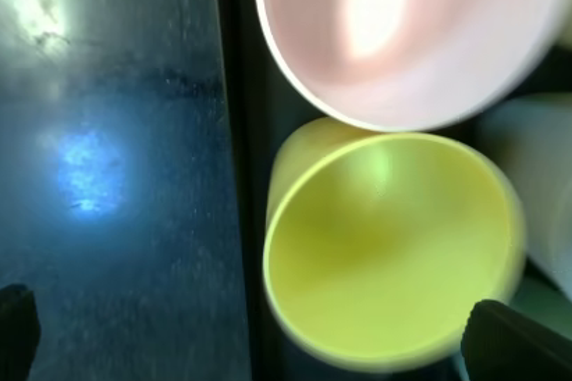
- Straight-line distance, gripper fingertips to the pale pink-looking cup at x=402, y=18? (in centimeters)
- 15.2 cm.
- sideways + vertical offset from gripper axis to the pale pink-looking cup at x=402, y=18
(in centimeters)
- 6.3 cm right; 5.4 cm up.
